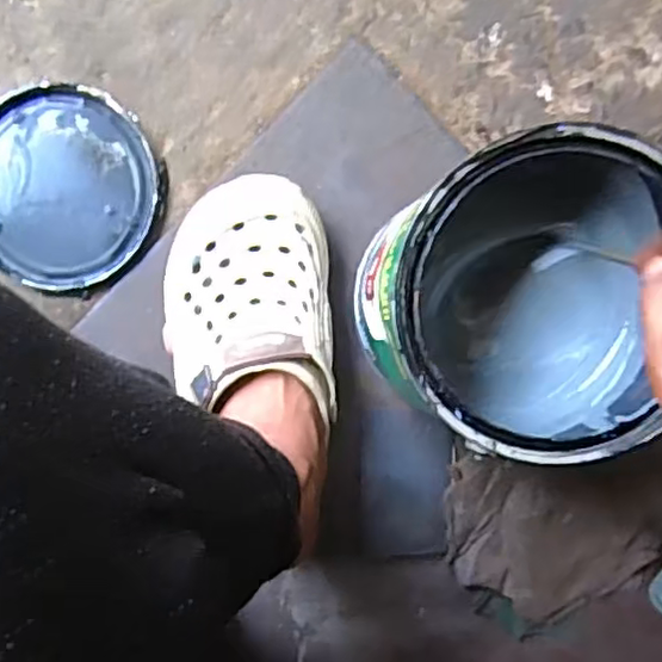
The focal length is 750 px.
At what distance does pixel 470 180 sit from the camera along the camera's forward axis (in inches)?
15.32

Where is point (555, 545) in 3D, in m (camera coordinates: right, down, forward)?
(0.169, 0.168, 0.589)

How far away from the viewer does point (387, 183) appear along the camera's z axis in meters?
0.581

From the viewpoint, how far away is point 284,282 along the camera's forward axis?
0.529 meters

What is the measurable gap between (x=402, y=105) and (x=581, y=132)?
0.221 m

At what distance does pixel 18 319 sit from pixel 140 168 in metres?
0.428

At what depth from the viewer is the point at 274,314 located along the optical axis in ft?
1.718

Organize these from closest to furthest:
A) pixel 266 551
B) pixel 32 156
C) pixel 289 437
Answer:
1. pixel 266 551
2. pixel 289 437
3. pixel 32 156

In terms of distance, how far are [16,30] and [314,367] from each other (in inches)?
13.68

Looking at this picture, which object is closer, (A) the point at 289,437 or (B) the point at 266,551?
(B) the point at 266,551

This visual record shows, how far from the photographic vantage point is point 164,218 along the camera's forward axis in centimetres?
58.1

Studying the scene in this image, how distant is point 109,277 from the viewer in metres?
0.569

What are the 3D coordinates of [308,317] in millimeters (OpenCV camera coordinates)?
(-19, -7, 528)

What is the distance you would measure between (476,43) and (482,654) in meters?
0.478

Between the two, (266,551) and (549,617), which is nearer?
(266,551)

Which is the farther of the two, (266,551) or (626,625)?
(626,625)

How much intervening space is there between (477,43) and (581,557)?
399 millimetres

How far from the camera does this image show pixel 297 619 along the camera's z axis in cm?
59.1

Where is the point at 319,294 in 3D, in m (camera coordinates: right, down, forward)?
(-0.012, -0.024, 0.540)

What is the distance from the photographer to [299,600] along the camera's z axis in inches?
23.20

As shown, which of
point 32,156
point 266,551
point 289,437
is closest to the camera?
point 266,551

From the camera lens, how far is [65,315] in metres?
0.577

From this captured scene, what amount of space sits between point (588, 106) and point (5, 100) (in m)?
0.443
